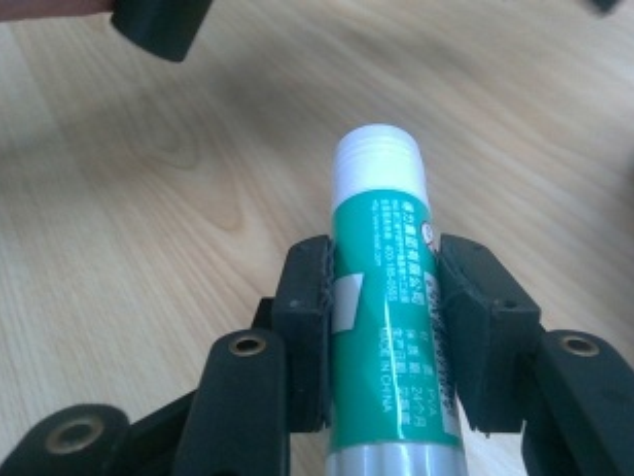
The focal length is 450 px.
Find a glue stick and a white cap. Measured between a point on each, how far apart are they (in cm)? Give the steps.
Glue stick: at (394, 456), depth ≈ 6.9 cm
White cap: at (379, 163), depth ≈ 11.8 cm
Difference across the image ≈ 5.4 cm
Depth difference = 11.8 − 6.9 = 4.9 cm
Distance = √(difference across the image² + depth difference²) = √(5.4² + 4.9²) = 7.3 cm
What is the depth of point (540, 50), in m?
0.213
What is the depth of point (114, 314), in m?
0.137
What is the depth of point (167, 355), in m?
0.130
